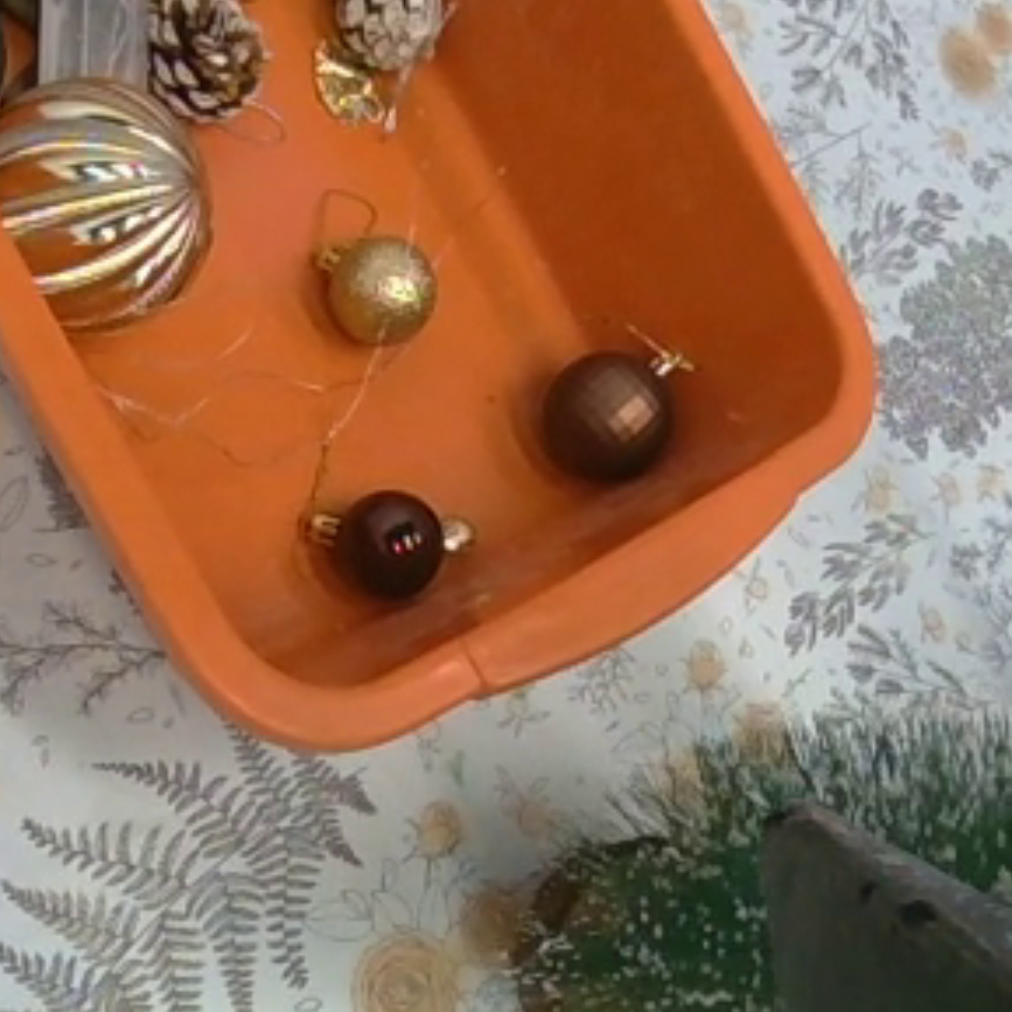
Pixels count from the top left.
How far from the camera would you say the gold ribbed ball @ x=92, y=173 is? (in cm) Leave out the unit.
39.0
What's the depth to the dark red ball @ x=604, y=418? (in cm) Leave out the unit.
49.5
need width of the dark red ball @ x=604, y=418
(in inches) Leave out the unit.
1.8
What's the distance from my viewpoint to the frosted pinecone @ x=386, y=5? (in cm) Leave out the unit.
50.1
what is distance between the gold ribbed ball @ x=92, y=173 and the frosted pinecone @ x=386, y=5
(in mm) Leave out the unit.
173
